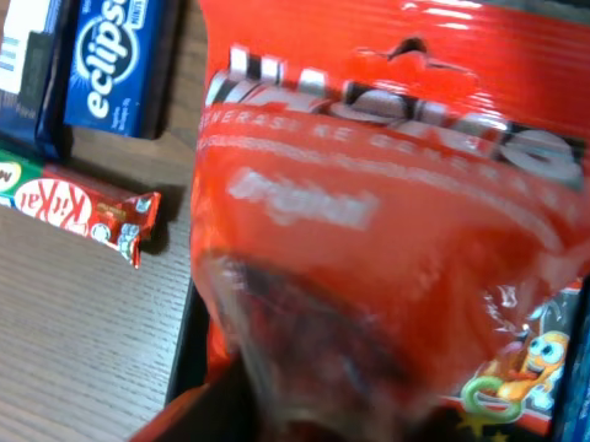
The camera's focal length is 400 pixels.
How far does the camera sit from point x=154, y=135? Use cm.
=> About 20.1 centimeters
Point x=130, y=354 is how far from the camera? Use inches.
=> About 8.6 inches
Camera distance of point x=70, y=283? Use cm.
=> About 22.2 centimeters
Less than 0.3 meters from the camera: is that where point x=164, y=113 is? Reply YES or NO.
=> YES
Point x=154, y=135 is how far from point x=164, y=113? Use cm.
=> About 1.3 centimeters
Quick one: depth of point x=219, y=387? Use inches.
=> About 2.8 inches
